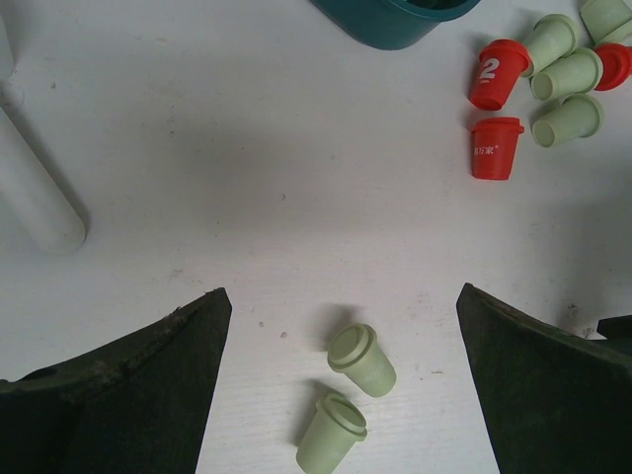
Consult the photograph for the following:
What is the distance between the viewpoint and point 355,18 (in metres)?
0.251

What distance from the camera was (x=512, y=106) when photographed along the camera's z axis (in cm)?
31.3

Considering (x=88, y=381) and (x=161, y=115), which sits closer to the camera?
(x=88, y=381)

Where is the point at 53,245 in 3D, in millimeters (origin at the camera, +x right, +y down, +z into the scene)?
(-143, 4, 208)

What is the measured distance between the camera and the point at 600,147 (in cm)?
33.8

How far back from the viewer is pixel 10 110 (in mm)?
217

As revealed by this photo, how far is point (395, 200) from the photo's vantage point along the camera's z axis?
0.920ft

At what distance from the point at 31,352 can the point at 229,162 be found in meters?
0.157

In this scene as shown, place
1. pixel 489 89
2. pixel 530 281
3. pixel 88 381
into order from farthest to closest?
pixel 530 281 → pixel 489 89 → pixel 88 381

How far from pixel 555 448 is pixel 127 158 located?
0.796 ft

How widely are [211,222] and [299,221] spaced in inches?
2.25

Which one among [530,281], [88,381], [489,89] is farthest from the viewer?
[530,281]

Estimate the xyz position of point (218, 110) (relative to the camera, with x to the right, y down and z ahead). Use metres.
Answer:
(-0.063, -0.083, 0.248)

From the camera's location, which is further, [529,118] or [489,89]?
[529,118]

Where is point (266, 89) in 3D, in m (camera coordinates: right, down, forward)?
(-0.034, -0.100, 0.257)

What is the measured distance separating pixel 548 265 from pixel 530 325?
0.846 ft

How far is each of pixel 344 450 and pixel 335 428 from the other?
0.017m

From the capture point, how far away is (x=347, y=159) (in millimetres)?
271

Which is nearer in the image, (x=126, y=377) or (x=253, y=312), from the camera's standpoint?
(x=126, y=377)

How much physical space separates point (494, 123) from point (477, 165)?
0.031 metres

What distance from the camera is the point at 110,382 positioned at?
2.79 inches

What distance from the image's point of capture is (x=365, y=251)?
273 millimetres

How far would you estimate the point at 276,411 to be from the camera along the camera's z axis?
0.826 ft
